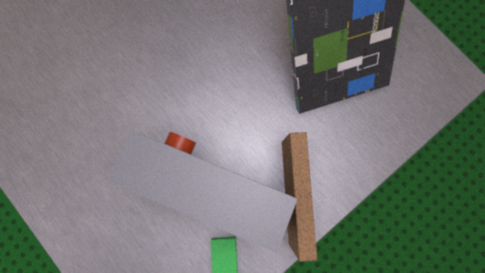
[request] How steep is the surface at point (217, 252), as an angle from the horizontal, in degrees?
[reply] about 0°
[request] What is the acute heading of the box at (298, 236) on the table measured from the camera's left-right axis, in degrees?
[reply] about 87°
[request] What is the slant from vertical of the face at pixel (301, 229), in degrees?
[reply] about 89°
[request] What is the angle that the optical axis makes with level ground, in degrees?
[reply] about 82°
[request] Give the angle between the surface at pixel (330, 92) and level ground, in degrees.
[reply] about 52°
